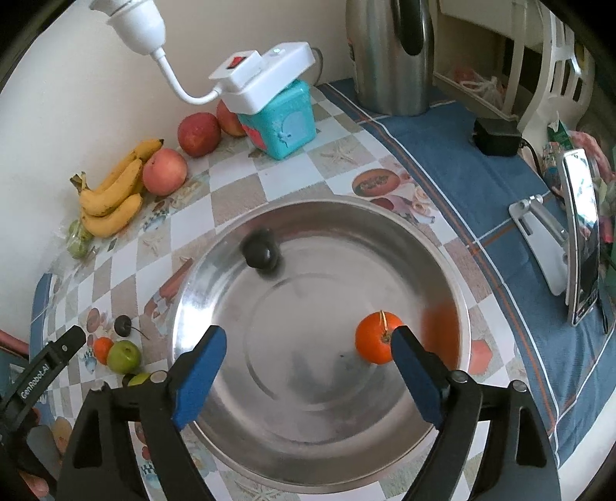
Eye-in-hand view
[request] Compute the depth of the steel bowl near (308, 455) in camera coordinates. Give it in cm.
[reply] 13.7
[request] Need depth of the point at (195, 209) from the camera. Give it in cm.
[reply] 27.3
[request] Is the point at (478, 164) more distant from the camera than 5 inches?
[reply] Yes
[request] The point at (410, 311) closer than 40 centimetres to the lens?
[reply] Yes
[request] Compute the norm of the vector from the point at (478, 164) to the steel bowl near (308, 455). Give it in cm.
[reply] 35.1
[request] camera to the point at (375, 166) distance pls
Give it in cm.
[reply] 24.1
